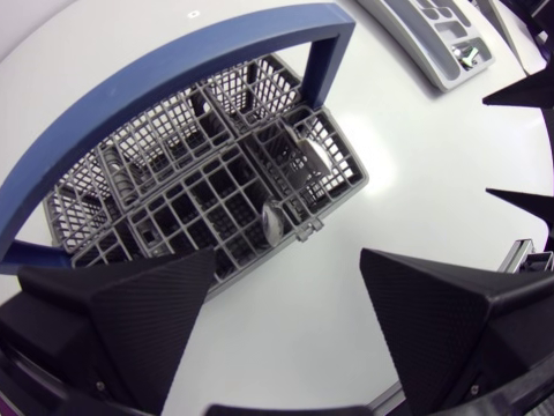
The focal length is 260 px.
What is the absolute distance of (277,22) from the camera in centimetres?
7.6

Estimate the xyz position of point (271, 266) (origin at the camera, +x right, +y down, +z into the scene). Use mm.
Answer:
(-6, 63, 277)

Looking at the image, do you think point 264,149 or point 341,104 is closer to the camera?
point 264,149

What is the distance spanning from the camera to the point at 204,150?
190mm

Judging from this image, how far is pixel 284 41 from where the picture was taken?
0.08 m

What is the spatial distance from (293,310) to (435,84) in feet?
1.31

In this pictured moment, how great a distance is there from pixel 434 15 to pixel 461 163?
309 mm

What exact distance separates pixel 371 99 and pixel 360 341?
0.32 meters

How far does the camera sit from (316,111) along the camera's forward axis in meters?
0.17

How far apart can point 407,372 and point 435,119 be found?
1.272 feet

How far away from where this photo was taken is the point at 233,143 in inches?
6.43

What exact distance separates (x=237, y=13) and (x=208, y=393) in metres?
0.53

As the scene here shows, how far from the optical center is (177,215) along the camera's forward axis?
160 mm

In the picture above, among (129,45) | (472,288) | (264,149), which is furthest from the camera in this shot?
(129,45)

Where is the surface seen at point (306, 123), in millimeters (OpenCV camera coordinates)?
(20, -58, 173)

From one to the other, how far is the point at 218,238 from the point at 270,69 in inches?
5.71

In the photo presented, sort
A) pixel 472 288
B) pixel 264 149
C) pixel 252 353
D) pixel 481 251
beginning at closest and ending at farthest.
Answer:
pixel 472 288 < pixel 264 149 < pixel 252 353 < pixel 481 251

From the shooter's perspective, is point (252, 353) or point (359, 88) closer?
point (252, 353)

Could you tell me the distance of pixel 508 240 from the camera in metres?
0.33

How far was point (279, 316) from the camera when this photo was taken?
0.885 ft

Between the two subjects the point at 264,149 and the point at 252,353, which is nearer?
the point at 264,149

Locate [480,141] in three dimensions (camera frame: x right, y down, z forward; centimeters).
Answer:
(35.6, -11.0, 34.6)

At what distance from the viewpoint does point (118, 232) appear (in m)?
0.15
